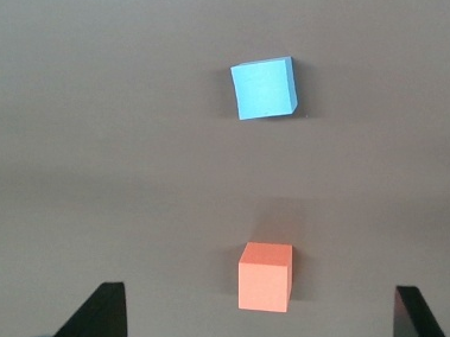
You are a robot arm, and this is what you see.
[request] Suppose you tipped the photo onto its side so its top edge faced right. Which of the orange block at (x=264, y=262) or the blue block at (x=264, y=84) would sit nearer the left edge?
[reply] the orange block
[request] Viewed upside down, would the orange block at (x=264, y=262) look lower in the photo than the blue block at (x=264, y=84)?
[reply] no
